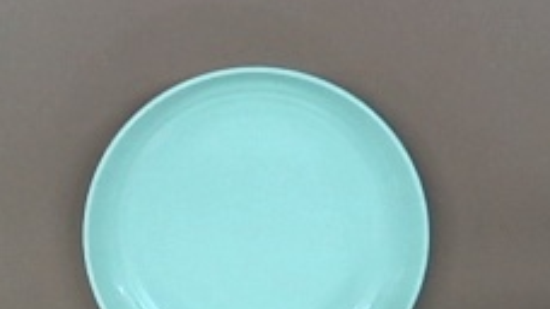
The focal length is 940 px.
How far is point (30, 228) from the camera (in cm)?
56.4
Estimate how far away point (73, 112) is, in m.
0.55
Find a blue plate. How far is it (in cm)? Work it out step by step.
Location: (256, 228)
Endpoints: (85, 235), (428, 235)
Size in the image = 428 − 85 = 343 px
Actual size ≈ 19.8 cm
Distance = focal length × actual size / size in the image = 940 × 19.8 / 343 = 54.3 cm
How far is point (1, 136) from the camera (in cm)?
55.7
